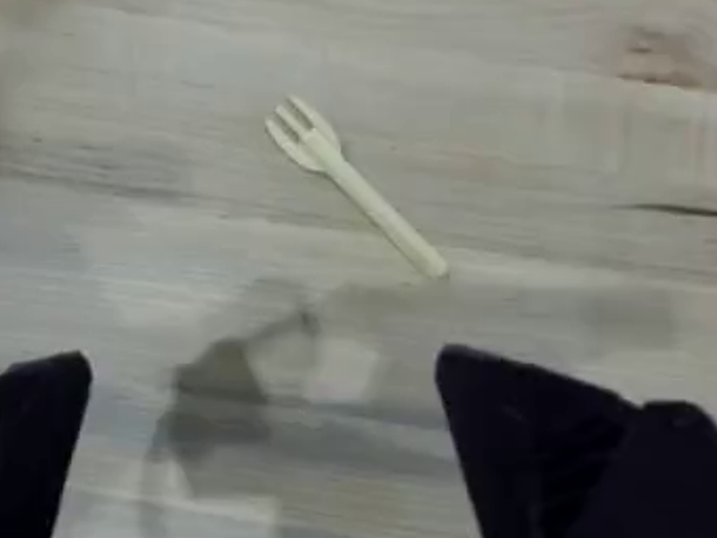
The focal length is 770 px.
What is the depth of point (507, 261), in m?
0.367
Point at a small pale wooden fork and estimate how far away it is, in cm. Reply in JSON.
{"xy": [354, 183], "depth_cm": 36.3}
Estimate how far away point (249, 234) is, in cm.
37.2
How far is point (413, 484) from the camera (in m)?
0.367
